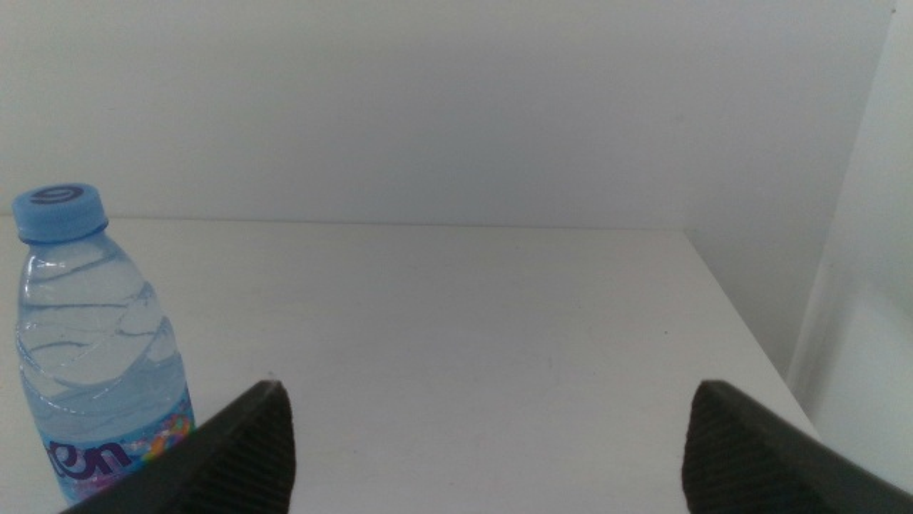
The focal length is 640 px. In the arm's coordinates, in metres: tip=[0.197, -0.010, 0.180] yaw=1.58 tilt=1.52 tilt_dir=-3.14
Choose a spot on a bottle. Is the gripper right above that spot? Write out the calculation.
Bottle: at (100, 357)
Spot straight below the gripper: below the image
Offset right in the image: about -0.154 m
Offset up in the image: about 0.134 m
Image right, in the arm's axes = (cos(yaw), sin(yaw)) = (cos(1.58), sin(1.58)) = (-0.009, 1.000)
Image up, in the arm's axes = (-sin(yaw), cos(yaw)) = (-1.000, -0.009)
Move = offset right * image right + offset up * image up = -0.154 * (-0.009, 1.000) + 0.134 * (-1.000, -0.009) = (-0.133, -0.155) m
New position = tip + move = (0.197, -0.010) + (-0.133, -0.155) = (0.064, -0.165) m
Length of the move = sqrt((-0.133)^2 + (-0.155)^2) = 0.204 m
Lined up (within 0.02 m)? 0.204 >= 0.02, so no
